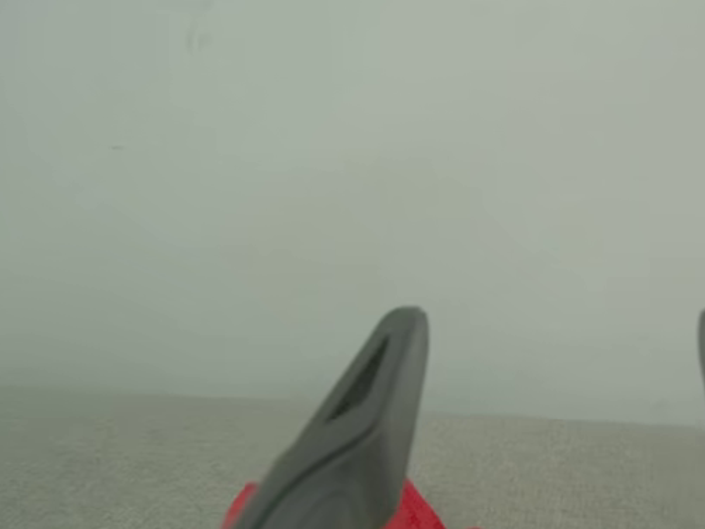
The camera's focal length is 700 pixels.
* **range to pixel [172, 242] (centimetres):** 75.3
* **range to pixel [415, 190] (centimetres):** 62.6
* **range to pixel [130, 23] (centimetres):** 69.4
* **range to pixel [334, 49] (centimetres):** 61.9
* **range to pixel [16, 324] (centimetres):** 87.7
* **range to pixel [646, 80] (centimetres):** 51.4
